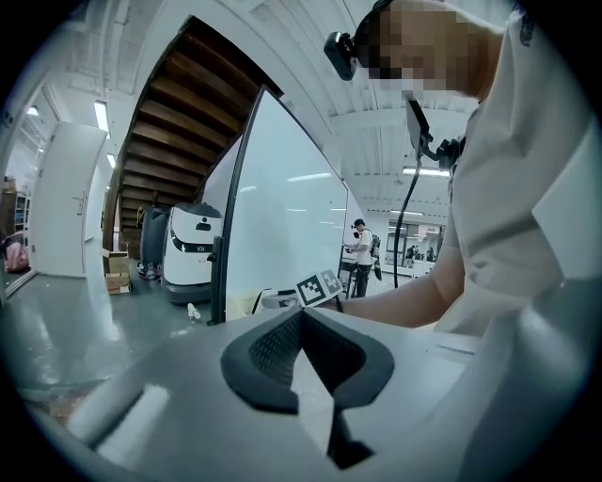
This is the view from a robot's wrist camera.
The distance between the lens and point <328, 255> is 110.2 cm.
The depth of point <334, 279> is 31.5 cm.
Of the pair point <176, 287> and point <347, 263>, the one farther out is point <347, 263>.
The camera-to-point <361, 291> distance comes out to 251.1 cm.
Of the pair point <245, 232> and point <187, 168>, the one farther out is point <187, 168>.
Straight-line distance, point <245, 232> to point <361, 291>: 268.7 cm.
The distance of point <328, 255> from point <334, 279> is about 80.1 cm.
